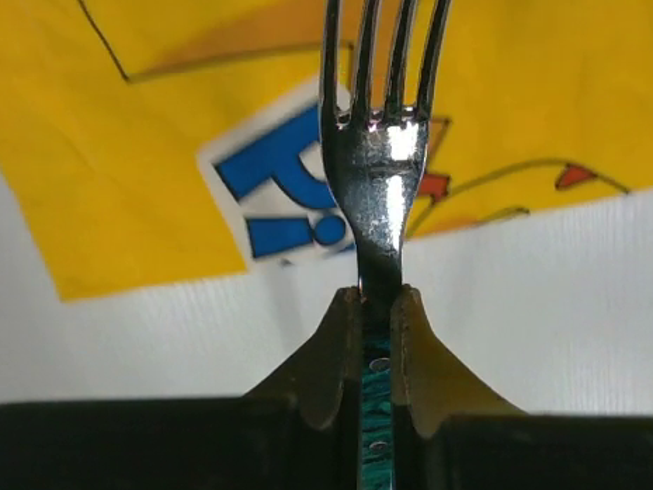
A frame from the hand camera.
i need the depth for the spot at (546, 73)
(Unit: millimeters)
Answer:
Roughly 234 millimeters.
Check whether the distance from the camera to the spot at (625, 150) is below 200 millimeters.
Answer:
No.
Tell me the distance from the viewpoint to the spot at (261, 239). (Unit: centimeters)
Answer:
27.8 centimeters, roughly.
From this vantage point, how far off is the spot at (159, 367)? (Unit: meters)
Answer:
Estimated at 0.317 meters.
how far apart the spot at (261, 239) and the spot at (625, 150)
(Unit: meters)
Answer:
Roughly 0.181 meters in a straight line.
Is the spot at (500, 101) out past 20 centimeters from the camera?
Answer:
Yes.
